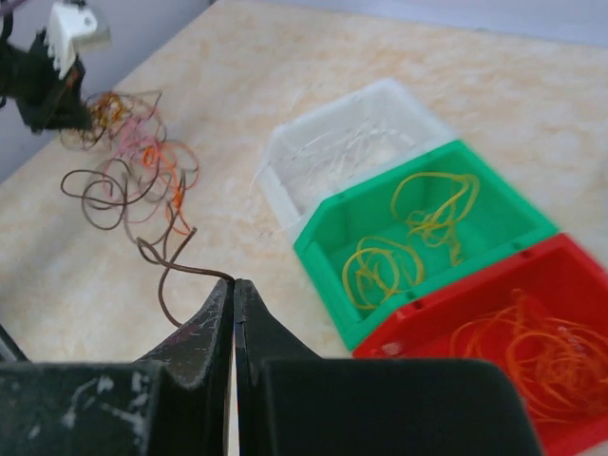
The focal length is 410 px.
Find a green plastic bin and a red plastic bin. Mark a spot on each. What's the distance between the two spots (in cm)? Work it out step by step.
Green plastic bin: at (505, 225), depth ≈ 33.7 cm
Red plastic bin: at (553, 270), depth ≈ 30.6 cm
Offset across the image ≈ 3.8 cm
Depth offset = 33.7 − 30.6 = 3.1 cm
Distance = √(offset across the image² + depth offset²) = √(3.8² + 3.1²) = 4.9 cm
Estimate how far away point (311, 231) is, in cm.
39.1
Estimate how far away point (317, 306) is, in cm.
40.5
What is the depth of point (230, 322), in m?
0.101
